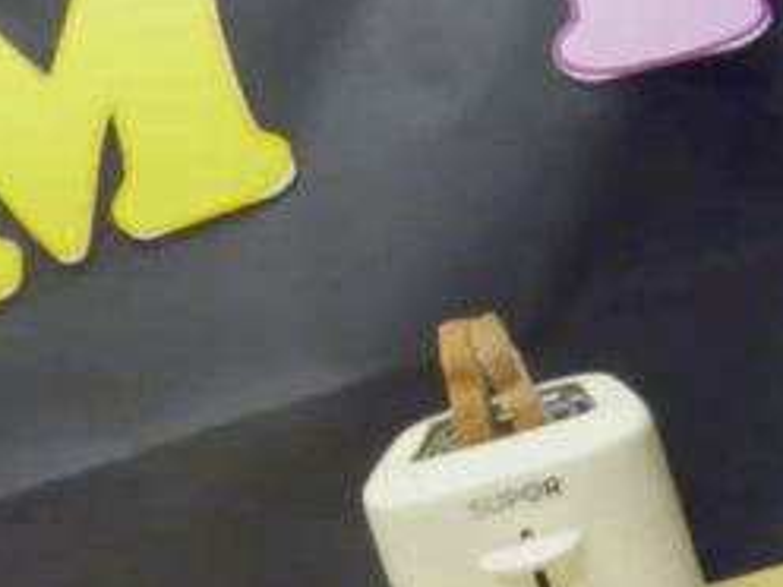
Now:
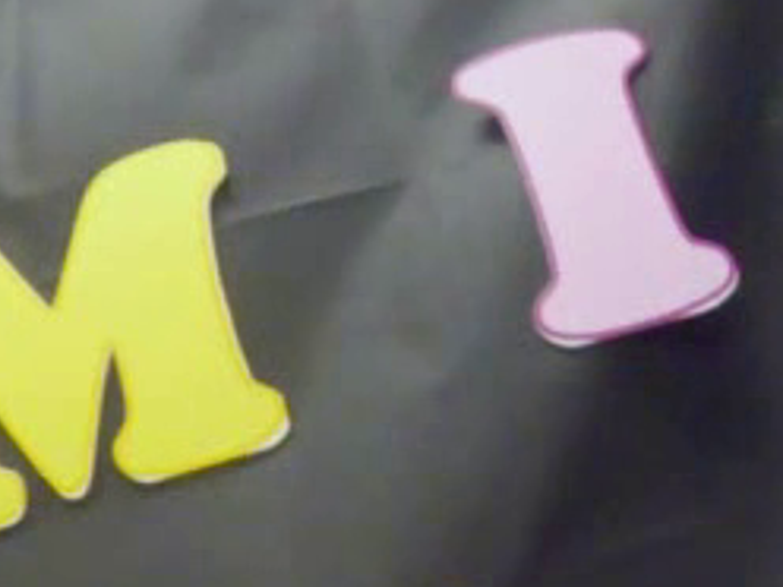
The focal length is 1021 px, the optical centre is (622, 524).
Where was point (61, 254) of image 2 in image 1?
[57, 25]
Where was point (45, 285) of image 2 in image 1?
[41, 56]
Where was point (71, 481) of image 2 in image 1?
[69, 244]
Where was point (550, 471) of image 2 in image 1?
[575, 205]
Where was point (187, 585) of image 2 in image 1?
[192, 339]
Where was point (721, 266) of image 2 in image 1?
[753, 5]
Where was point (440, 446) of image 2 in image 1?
[455, 189]
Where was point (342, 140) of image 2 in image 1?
out of view
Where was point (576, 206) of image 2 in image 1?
out of view
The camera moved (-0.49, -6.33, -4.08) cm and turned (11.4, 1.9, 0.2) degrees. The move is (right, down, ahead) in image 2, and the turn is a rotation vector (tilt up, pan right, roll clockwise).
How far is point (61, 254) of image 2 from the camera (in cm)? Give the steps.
Same point in image 1: (57, 25)
Lens distortion: too large to triangulate
Estimated depth ~ 72.0 cm
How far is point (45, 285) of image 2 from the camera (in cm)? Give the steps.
Same point in image 1: (41, 56)
Lens distortion: too large to triangulate
Estimated depth ~ 71.8 cm
